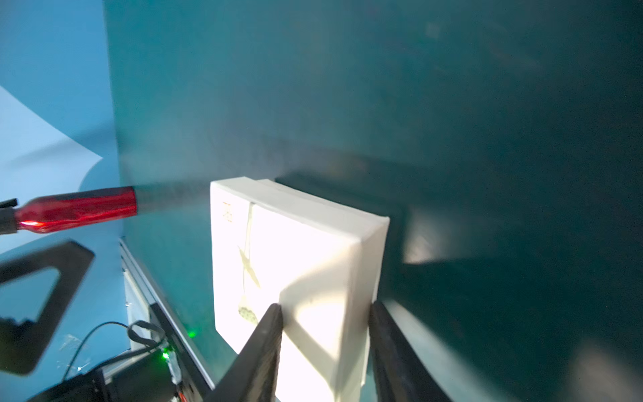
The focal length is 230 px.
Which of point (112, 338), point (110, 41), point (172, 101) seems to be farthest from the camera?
point (112, 338)

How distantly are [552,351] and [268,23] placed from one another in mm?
186

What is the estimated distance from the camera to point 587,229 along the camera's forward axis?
2.55 inches

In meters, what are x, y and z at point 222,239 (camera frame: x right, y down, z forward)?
(-0.051, 0.022, 0.117)

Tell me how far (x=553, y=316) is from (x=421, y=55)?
93 mm

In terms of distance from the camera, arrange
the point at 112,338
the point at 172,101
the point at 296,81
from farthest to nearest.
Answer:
1. the point at 112,338
2. the point at 172,101
3. the point at 296,81

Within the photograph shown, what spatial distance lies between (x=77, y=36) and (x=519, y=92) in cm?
55.7

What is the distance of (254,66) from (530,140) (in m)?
0.145

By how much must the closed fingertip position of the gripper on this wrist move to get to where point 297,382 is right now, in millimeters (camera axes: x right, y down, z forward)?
(-15, 25, 2)

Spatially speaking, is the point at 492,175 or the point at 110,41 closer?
the point at 492,175

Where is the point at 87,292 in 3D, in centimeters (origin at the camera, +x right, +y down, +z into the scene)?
(-48.6, 19.4, 46.9)

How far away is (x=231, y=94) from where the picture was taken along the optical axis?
16.4 cm

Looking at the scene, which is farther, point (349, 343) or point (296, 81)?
point (296, 81)

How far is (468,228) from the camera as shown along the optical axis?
0.083 metres

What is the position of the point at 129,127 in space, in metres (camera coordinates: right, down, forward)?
(-0.285, -0.092, 0.335)

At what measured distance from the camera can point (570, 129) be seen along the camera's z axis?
6.5cm

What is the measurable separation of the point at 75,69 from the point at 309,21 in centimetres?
47.0

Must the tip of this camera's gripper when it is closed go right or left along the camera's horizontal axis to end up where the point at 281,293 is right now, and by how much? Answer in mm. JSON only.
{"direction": "left", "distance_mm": 22}

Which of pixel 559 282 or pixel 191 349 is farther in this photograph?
pixel 191 349

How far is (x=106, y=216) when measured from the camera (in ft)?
1.056

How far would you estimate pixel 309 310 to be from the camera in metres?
0.087

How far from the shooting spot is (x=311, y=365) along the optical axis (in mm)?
90

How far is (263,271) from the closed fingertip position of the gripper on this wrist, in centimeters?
3.7

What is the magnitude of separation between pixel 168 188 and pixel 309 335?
0.823 feet

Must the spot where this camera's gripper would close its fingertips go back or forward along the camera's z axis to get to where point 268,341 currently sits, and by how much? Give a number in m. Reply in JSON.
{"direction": "back", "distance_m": 0.017}

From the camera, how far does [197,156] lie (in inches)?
8.17

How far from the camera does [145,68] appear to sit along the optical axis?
268 millimetres
